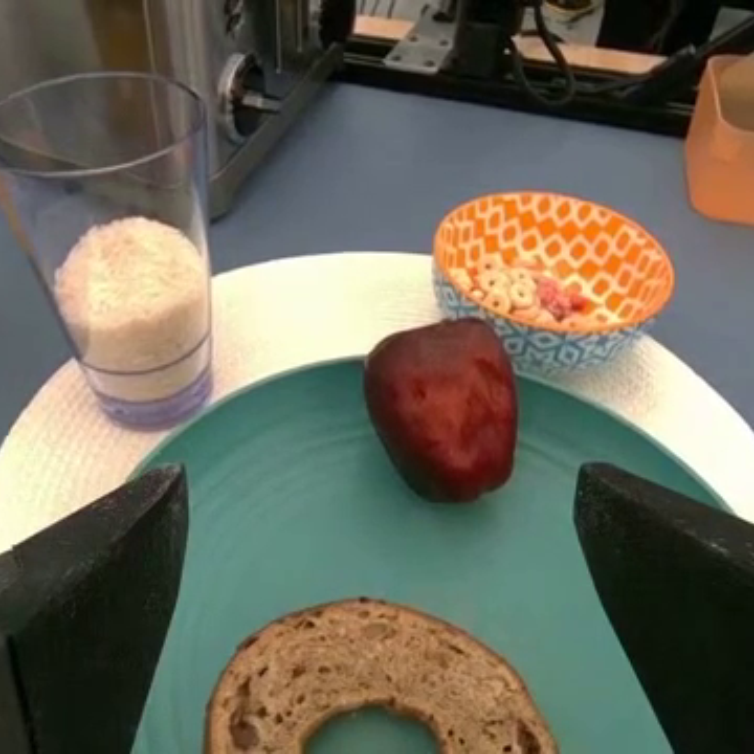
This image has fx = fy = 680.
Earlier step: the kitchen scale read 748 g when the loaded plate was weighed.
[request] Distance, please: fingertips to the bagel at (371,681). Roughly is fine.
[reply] About 0.14 m straight-line.
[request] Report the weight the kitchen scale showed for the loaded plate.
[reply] The kitchen scale showed 748 g.
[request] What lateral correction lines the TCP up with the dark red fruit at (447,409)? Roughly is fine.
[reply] About 0.04 m right, I think.
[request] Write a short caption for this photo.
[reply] Breakfast items at a robot's place setting
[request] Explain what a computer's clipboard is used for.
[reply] A clipboard temporarily holds copied or cut data so that it can be pasted elsewhere.
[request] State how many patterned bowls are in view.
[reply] There is one patterned bowl in view.
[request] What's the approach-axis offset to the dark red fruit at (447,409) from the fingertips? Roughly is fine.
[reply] 0.15 m.
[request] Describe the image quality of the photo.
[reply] The photo is somewhat soft and low in fine detail, but the main objects are easy to make out.
